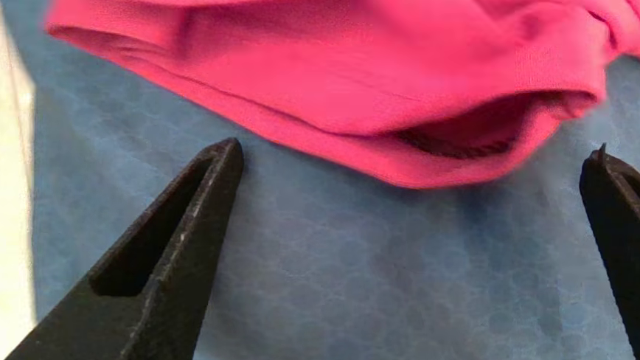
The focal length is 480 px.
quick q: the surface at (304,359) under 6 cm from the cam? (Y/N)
N

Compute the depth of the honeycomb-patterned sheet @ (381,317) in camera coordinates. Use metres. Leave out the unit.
0.122

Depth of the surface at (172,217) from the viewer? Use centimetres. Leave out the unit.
10.2

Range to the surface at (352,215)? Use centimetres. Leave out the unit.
12.5

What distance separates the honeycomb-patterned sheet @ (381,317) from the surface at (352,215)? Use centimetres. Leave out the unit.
2.7

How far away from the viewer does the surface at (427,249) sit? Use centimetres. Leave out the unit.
12.8

